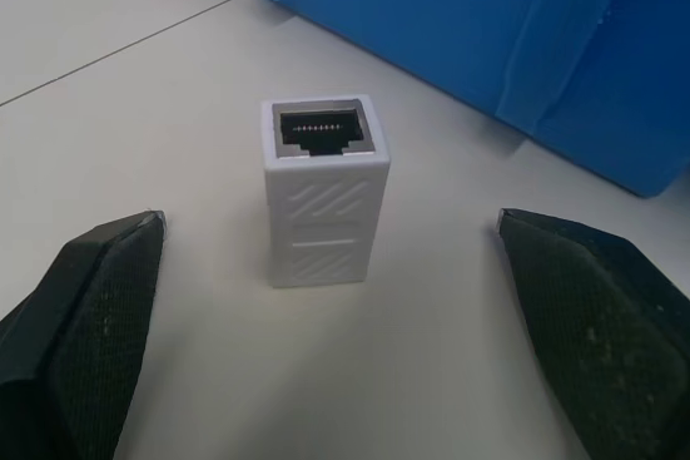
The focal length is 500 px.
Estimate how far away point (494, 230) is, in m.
0.11
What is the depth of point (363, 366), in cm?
9.0
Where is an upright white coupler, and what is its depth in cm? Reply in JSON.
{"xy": [323, 192], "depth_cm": 8.2}
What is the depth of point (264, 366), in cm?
8.9
